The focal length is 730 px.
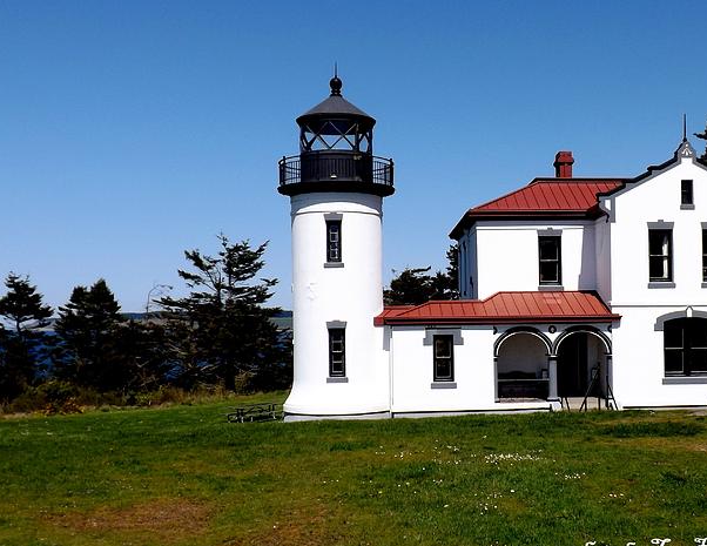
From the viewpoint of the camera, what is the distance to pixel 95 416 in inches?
1349

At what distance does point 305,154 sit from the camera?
26.4 metres

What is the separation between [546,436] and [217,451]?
9195mm

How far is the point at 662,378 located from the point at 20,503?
20673 mm

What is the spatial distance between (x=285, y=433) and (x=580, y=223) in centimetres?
1377

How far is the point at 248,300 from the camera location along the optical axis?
2122 inches

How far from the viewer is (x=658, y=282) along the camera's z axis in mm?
25715

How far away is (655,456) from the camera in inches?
639

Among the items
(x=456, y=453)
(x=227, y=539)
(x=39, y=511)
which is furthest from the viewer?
(x=456, y=453)

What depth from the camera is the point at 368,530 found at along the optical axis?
1225cm

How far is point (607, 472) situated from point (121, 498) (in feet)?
33.6

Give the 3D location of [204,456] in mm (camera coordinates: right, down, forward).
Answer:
(-4005, 4975, 20186)

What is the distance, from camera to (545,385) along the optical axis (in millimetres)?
26999

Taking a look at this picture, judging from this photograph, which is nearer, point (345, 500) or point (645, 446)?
point (345, 500)

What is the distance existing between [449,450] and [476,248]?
1091 cm

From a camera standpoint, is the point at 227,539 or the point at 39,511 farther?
the point at 39,511

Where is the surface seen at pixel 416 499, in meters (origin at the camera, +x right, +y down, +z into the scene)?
(1.20, 4.30, 13.81)

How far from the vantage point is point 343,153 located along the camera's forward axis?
2606 centimetres

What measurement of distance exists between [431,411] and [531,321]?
4803 millimetres

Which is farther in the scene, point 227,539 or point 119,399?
point 119,399

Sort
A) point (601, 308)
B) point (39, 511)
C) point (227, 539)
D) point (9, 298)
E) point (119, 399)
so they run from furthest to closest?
point (9, 298)
point (119, 399)
point (601, 308)
point (39, 511)
point (227, 539)

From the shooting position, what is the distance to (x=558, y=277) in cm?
2776

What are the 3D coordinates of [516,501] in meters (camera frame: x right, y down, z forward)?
(2.96, 4.16, 13.08)
